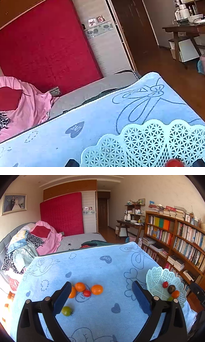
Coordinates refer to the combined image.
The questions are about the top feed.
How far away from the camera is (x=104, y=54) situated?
3.50 metres

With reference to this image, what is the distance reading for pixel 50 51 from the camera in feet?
10.48

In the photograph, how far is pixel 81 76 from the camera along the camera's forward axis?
10.683ft

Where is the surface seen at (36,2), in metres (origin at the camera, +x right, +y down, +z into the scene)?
(-1.333, -1.600, 3.288)

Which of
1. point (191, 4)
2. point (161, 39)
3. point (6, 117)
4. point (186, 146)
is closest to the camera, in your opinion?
point (186, 146)

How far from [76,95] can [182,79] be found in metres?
1.42

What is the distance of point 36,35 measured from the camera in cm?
316.8

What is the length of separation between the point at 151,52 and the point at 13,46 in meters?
3.43

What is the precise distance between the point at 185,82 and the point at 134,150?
2.24 m

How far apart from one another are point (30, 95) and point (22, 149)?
67.59 inches

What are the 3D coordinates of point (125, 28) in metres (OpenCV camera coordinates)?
(0.634, -1.638, 5.399)

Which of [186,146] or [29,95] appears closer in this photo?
[186,146]

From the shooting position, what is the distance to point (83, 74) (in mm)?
3254

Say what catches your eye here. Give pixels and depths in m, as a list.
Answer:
- basket (133, 152): 0.283 m

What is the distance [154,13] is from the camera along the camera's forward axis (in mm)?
4491

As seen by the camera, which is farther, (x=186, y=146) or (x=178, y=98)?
(x=178, y=98)

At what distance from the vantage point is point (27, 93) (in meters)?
2.15

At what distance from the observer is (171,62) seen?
131.04 inches
